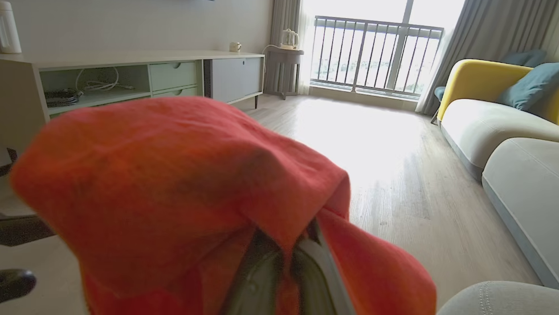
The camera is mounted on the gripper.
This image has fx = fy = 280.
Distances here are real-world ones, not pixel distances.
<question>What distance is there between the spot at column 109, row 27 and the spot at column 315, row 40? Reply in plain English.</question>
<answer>The distance is about 2.72 m.</answer>
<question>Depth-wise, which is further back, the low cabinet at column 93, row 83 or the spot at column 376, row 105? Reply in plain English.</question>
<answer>The spot at column 376, row 105 is further.</answer>
